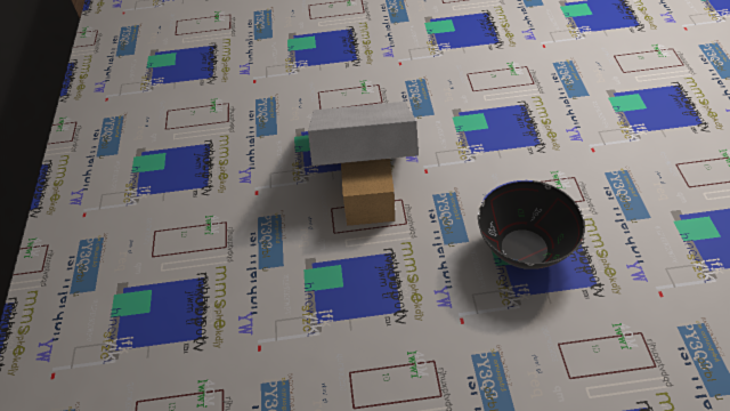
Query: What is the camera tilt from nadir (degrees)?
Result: about 39 degrees
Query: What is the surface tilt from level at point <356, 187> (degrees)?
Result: about 0 degrees
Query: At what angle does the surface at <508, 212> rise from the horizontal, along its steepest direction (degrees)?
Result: about 56 degrees
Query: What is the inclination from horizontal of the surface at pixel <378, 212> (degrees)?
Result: about 90 degrees
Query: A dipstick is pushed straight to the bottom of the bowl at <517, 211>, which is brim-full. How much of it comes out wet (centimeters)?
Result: about 4 cm
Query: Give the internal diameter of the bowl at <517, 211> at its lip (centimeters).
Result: about 9 cm
